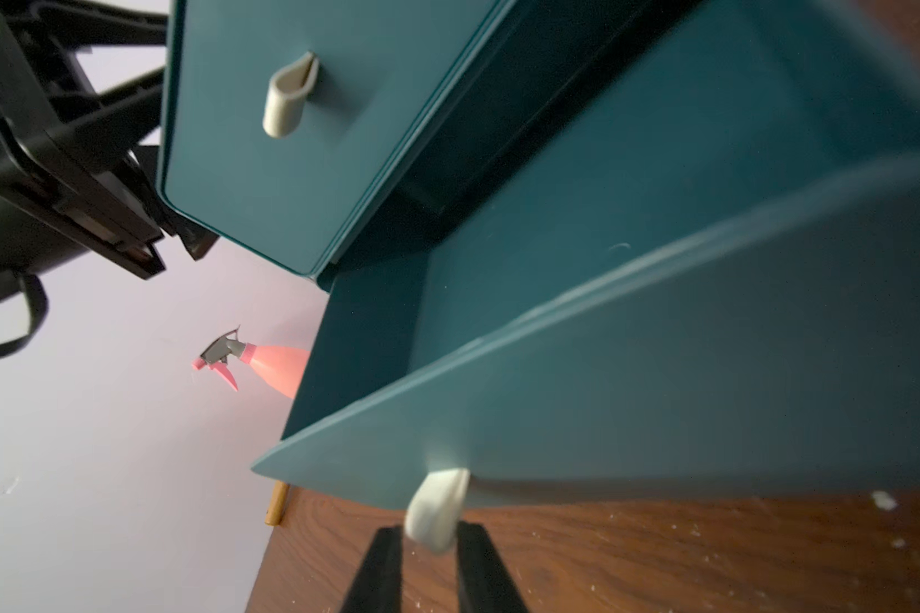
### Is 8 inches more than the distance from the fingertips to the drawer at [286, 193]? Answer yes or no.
yes

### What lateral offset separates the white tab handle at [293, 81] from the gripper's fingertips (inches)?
1.4 inches to the left or so.

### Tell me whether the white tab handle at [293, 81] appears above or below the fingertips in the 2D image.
The white tab handle at [293, 81] appears above the fingertips in the 2D image.

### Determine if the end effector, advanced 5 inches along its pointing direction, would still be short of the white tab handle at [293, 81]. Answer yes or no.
no

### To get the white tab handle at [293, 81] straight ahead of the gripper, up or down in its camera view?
Camera frame says up.

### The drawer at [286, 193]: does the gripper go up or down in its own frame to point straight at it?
It's up.

